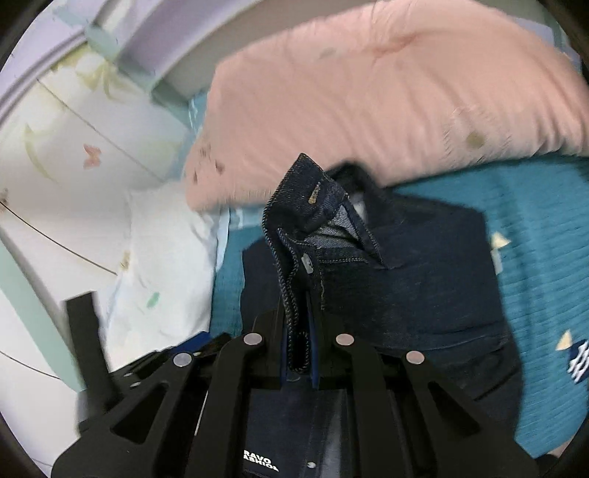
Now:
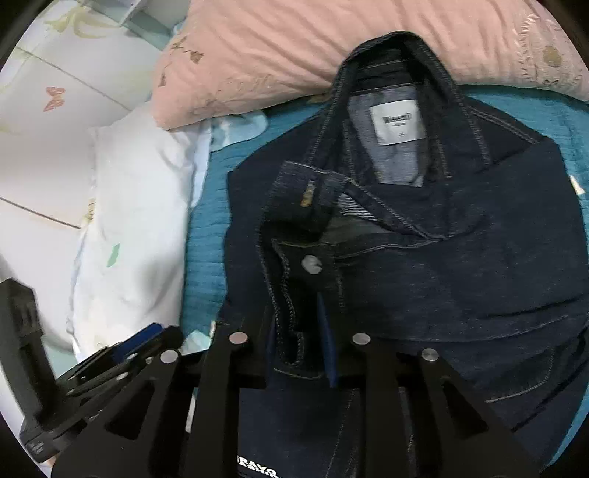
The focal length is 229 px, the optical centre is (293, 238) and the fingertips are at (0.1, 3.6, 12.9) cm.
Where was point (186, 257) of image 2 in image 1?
[212, 305]
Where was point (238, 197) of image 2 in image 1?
[250, 266]
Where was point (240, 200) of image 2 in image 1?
[251, 268]
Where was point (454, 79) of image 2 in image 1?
[387, 185]
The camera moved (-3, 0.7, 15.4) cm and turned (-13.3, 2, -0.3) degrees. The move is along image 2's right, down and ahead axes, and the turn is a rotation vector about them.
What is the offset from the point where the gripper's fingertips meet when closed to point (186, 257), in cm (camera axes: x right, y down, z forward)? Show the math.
Match in image 1: (212, 305)
Lens distortion: small
Without the rotation = (212, 305) rotated by (13.3, -2, 0.3) degrees = (206, 250)
Disparity in x = 206 - 186 = 20 px
Pixels from centre = 206 - 293 = -87 px
Depth = (focal length * move right - pixels from centre * move ahead) / disparity = (229 * (-3) - (-87) * 15.4) / 20 = (-687 - (-1339.8)) / 20 = 652.8 / 20 = 32.6 cm
Right of the camera ~ -16.6 cm
Down from the camera ~ 2.9 cm
From the fingertips = (right, down, depth) - fingertips = (-16.6, 2.9, 32.6) - (0.1, 3.6, 12.9) = (-16.7, -0.7, 19.7) cm
Would the fingertips close on that exact spot? no
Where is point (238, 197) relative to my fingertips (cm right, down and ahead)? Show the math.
Match in image 1: (250, 266)
Lens distortion: too large to triangulate
Estimated depth ~ 27.0 cm
Right of the camera ~ -6.8 cm
Down from the camera ~ -5.0 cm
From the fingertips = (right, down, depth) - fingertips = (-6.8, -5.0, 27.0) - (0.1, 3.6, 12.9) = (-6.9, -8.6, 14.1) cm
Would the fingertips close on that exact spot? no
